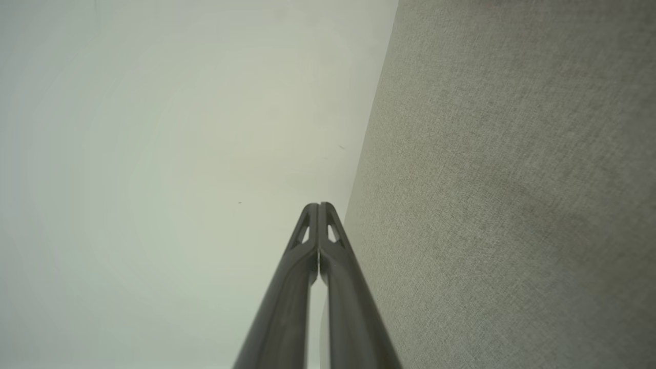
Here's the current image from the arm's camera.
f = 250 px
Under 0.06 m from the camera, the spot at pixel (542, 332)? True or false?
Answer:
false
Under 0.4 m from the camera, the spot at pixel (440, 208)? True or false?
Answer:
true
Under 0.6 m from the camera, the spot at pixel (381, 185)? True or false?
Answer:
true
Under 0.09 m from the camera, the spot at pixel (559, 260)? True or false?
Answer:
false
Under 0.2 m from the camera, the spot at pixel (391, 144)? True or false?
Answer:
false
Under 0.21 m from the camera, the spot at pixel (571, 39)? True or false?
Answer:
true
